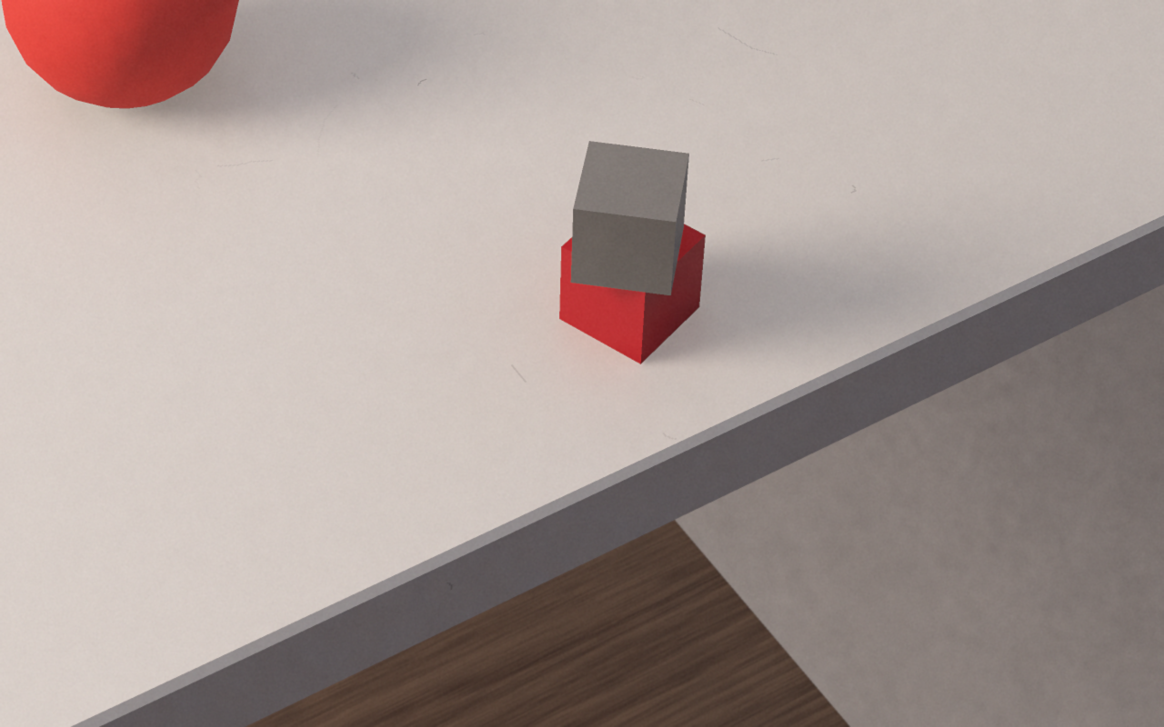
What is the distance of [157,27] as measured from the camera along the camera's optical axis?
2.218 ft

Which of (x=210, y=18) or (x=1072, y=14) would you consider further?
(x=1072, y=14)

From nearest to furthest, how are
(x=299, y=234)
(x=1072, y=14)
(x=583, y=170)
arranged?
(x=583, y=170), (x=299, y=234), (x=1072, y=14)

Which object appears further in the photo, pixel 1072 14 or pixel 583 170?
pixel 1072 14

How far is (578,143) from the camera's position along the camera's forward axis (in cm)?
70.9

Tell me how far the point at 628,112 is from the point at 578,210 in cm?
11.1

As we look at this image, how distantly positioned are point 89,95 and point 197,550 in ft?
0.502

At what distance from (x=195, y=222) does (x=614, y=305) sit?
0.402ft

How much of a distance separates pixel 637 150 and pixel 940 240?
103mm

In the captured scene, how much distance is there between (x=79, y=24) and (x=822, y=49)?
216mm

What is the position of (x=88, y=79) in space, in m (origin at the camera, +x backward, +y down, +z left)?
(-0.683, -0.077, 0.134)

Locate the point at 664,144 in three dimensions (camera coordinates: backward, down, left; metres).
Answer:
(-0.709, -0.062, -0.023)

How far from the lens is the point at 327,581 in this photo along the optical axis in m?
0.599

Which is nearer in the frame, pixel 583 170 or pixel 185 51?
pixel 583 170

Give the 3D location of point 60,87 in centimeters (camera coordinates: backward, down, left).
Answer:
(-69.3, -7.6, 14.4)

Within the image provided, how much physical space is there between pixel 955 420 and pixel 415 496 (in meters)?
0.721

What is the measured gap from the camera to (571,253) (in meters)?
0.641

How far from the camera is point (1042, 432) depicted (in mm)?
1232

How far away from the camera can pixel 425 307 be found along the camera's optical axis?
0.663 m

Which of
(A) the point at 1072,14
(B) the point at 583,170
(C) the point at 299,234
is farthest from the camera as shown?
(A) the point at 1072,14

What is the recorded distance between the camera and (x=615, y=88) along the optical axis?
2.380ft

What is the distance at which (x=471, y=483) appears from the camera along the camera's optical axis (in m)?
0.621

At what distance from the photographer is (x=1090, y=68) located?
0.737m
